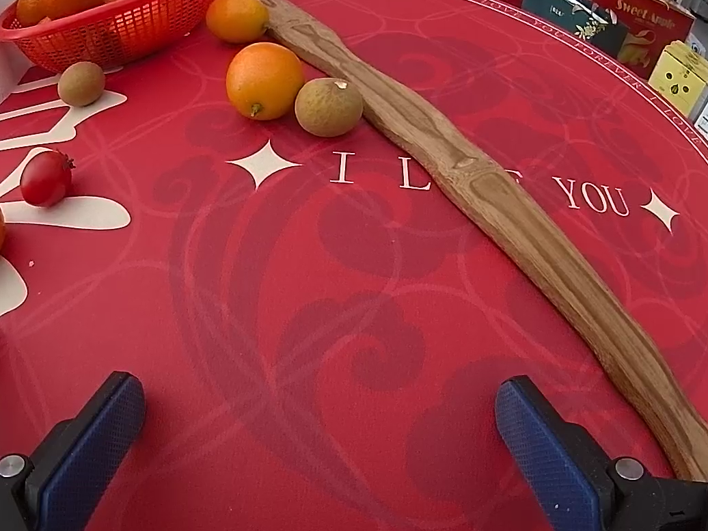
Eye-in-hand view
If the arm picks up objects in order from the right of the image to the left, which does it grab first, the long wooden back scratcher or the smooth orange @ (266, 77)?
The long wooden back scratcher
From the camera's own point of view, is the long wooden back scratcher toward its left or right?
Right
